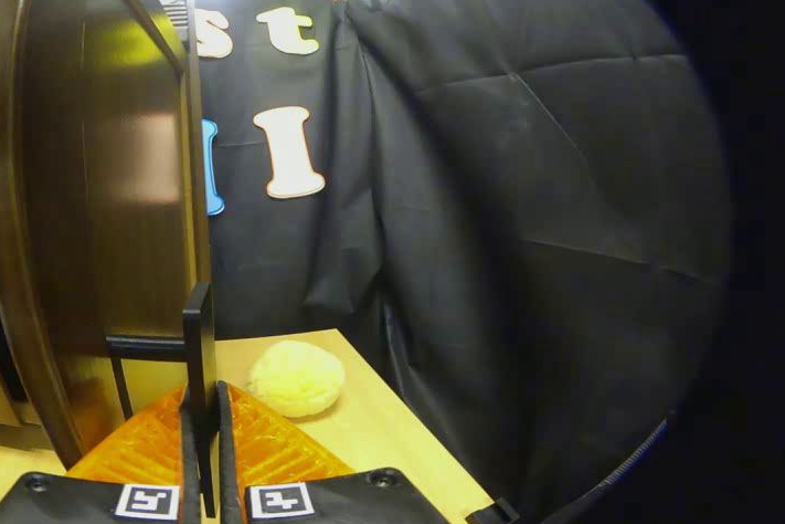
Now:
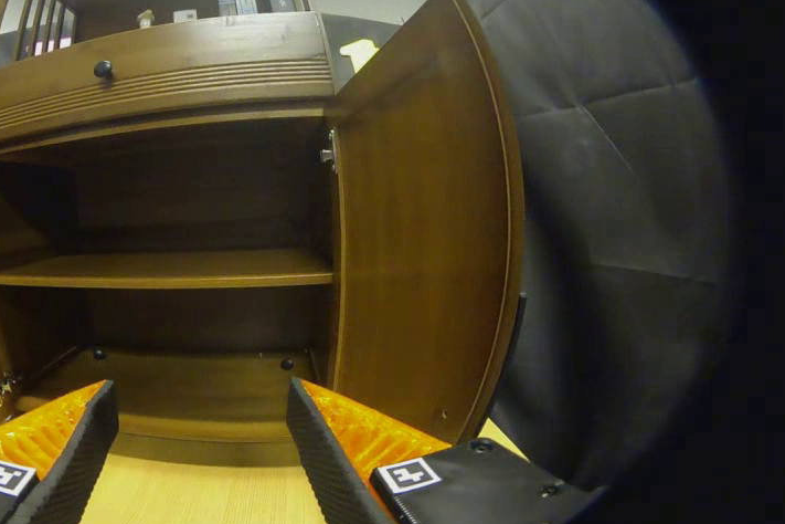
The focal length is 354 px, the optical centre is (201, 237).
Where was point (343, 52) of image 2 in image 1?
[260, 19]
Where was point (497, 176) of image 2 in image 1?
moved
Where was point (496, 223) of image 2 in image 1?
moved
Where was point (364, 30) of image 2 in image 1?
out of view
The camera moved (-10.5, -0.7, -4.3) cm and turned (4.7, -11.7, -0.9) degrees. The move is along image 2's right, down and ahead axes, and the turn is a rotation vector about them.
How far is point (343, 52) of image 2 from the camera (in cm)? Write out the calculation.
In image 1: (260, 19)
Lens distortion: too large to triangulate
Depth: about 115.3 cm
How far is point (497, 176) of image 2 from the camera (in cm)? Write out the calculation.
In image 1: it moved, so can't triangulate
Depth: about 11.4 cm
